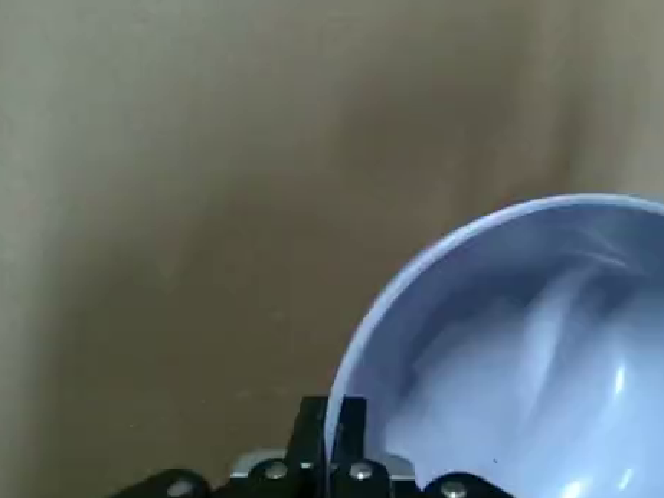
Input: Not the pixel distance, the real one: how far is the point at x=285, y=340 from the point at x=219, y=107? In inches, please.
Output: ~3.1 inches
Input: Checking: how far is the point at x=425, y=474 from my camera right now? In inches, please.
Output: ~6.8 inches
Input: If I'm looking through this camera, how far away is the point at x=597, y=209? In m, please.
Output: ~0.135 meters
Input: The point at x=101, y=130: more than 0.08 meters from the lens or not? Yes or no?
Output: Yes
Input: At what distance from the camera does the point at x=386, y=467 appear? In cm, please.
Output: ~11.2 centimeters
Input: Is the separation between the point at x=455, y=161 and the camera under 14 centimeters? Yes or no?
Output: No
